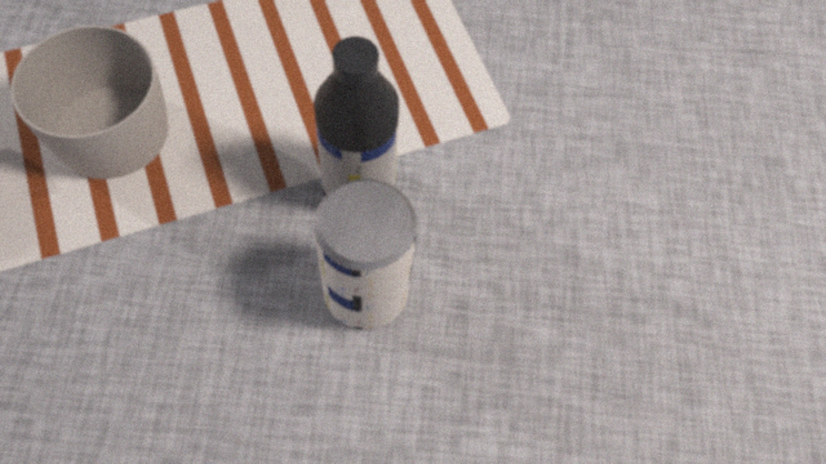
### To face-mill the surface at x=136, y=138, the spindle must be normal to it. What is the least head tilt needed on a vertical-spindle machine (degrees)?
86 degrees.

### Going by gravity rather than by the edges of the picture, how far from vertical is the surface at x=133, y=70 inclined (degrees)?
6 degrees.

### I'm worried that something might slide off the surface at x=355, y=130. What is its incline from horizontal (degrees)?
64 degrees.

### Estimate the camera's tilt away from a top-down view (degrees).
26 degrees.

